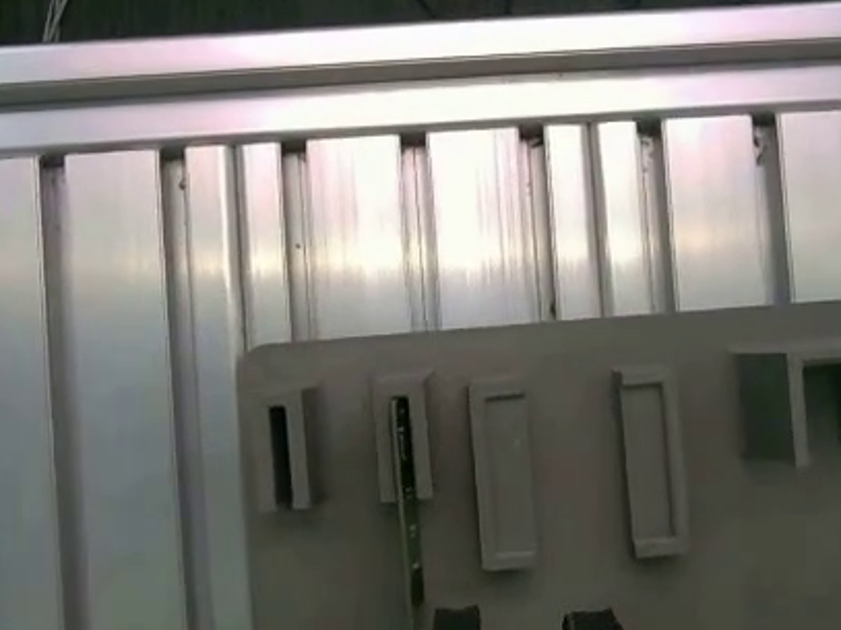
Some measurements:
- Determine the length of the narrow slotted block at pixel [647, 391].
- The actual length of the narrow slotted block at pixel [647, 391] is close to 58 mm.
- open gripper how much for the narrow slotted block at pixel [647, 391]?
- From the image, the width of the narrow slotted block at pixel [647, 391] is estimated at 18 mm.
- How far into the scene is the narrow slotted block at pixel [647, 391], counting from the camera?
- The narrow slotted block at pixel [647, 391] sits 257 mm from the camera.
